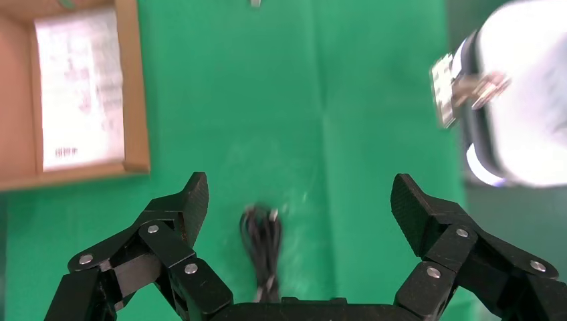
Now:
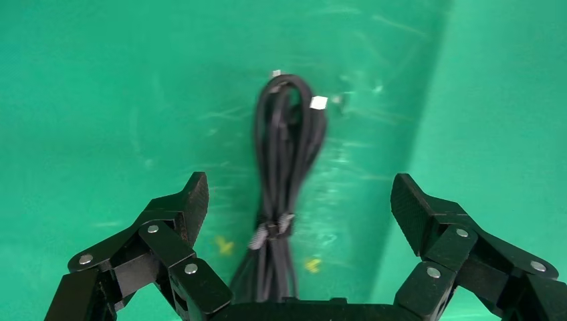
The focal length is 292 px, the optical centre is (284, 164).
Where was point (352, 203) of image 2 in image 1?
[309, 278]
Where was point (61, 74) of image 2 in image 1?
hidden
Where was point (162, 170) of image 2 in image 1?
hidden
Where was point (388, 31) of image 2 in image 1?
[299, 180]
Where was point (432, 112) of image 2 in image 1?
[337, 214]
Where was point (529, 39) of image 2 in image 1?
[374, 164]
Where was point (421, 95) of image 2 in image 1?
[328, 207]
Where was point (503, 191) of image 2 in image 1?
[396, 248]
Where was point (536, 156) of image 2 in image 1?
hidden
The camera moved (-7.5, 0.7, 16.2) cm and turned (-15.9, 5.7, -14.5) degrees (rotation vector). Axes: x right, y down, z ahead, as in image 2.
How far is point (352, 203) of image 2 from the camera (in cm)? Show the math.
In image 1: (309, 278)
Lens distortion: small
Corrected for the turn = (309, 278) rotated by (15.9, -5.7, 14.5) degrees = (262, 191)
Shift in x = 262 - 352 = -90 px
Pixels from centre = 262 - 284 = -22 px
Depth = (focal length * move right - pixels from centre * move ahead) / shift = (292 * (-7.5) - (-22) * 16.2) / (-90) = (-2190 - (-356.4)) / (-90) = -1833.6 / (-90) = 20.4 cm
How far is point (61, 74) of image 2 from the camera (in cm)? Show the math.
In image 1: hidden, so can't triangulate
Depth by eye ≈ 19.2 cm
